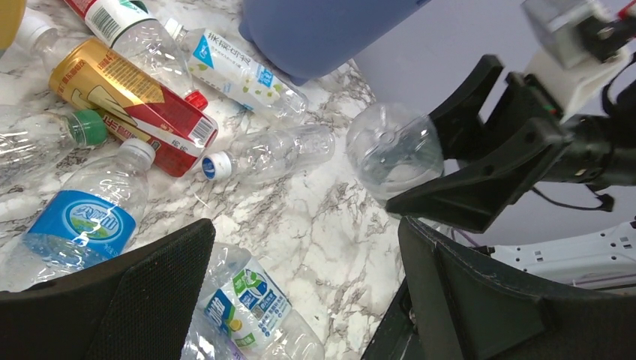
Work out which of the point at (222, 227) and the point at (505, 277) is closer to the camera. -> the point at (505, 277)
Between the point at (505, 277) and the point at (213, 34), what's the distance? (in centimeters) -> 42.9 cm
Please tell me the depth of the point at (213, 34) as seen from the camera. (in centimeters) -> 40.7 cm
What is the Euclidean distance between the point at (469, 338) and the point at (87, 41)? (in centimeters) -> 36.2 cm
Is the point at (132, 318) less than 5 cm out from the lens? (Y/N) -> N
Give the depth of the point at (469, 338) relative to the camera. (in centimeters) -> 8.5 cm
